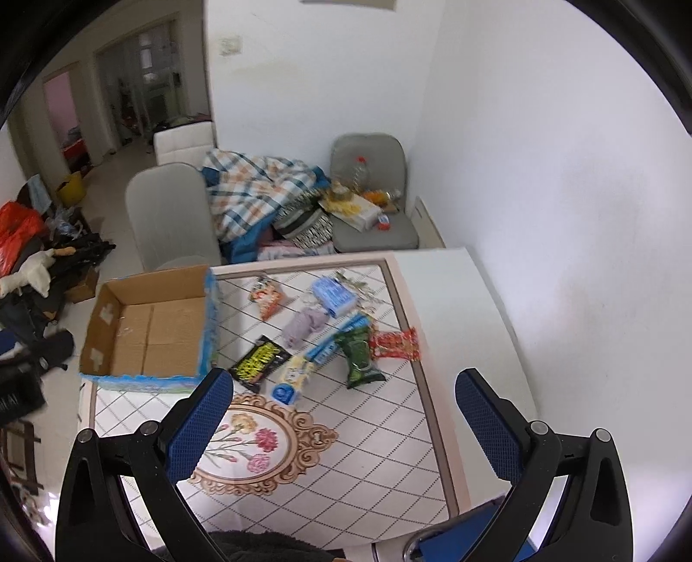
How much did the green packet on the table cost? I can't tell what the green packet cost from the photo.
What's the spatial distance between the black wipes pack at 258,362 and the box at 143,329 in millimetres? 332
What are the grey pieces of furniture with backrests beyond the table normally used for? Sitting on
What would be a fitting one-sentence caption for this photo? A robot gripper reaches over a table scattered with colourful packets beside an empty open carton.
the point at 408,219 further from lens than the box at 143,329 yes
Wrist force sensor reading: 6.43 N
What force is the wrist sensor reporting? 6.43 N
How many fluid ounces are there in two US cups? Two US cups contain 16 US fluid ounces.
